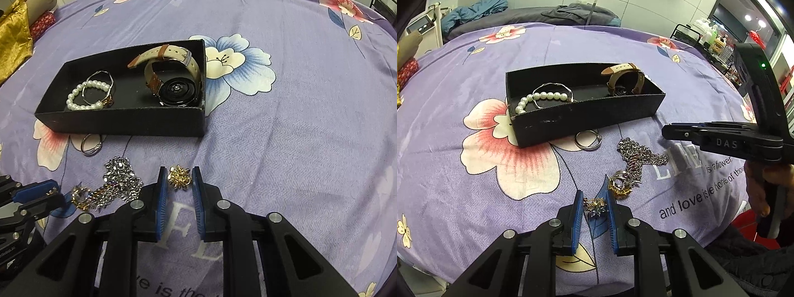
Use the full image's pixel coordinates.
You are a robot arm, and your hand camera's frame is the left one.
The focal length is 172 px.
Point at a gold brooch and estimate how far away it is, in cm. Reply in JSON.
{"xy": [178, 177], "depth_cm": 13.0}
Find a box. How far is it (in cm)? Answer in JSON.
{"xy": [129, 123], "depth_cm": 14.8}
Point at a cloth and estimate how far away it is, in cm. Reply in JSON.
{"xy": [290, 142], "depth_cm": 12.7}
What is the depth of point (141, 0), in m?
0.356
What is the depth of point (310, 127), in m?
0.127
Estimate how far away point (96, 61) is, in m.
0.197
